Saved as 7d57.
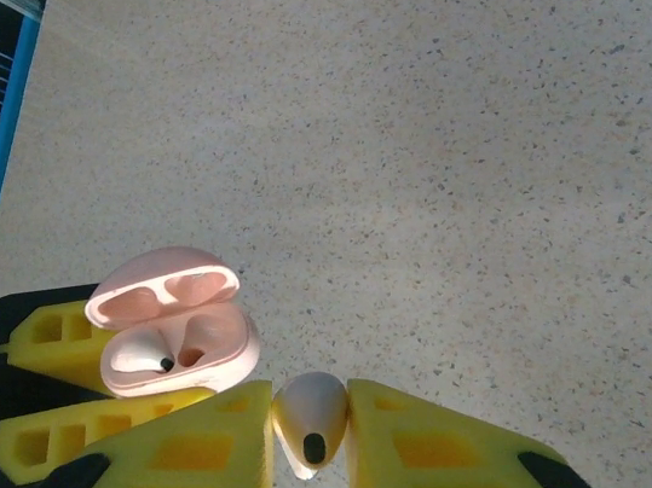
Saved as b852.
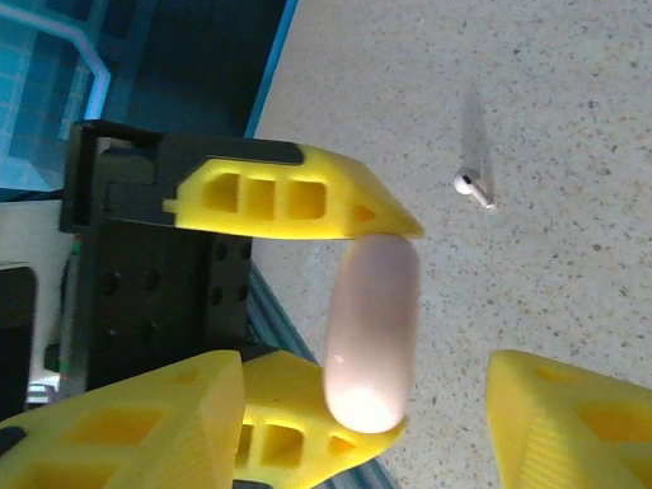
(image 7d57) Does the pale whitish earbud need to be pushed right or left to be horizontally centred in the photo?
right
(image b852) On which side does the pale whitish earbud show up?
right
